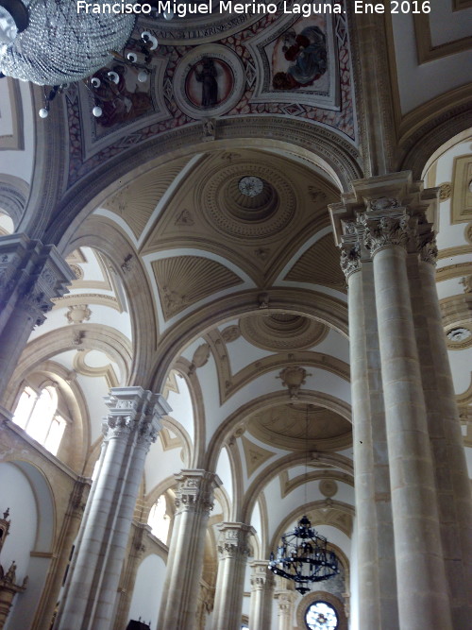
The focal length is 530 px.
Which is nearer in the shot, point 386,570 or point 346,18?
point 386,570

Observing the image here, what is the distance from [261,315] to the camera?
578 inches

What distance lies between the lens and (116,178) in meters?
9.73

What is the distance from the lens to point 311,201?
1158 cm

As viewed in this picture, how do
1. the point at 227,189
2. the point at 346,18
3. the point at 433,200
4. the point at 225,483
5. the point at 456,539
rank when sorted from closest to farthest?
the point at 456,539
the point at 433,200
the point at 346,18
the point at 227,189
the point at 225,483

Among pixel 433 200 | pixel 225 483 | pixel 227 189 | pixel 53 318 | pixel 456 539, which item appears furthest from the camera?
pixel 225 483

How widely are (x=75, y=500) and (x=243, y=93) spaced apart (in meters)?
12.9

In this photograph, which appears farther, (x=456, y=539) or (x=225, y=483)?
(x=225, y=483)

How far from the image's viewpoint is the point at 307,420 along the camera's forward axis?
65.6 feet

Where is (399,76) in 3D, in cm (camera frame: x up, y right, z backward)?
(370, 255, -818)

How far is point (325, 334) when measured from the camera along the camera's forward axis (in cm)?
1530

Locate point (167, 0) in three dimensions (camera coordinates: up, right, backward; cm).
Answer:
(542, -118, -907)

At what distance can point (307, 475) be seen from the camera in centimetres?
2195

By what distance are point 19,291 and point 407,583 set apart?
264 inches

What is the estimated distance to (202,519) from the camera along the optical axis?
46.1 feet

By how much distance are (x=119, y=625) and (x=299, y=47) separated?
1729 centimetres

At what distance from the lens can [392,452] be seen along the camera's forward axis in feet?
16.7

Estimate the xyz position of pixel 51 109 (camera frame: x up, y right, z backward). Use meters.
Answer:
(3.83, -3.43, -9.78)

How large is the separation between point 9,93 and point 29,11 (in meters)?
4.65

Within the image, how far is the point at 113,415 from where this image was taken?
1121 cm

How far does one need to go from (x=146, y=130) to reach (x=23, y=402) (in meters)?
9.51

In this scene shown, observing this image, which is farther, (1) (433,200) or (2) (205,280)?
(2) (205,280)

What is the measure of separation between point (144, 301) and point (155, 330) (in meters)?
0.73
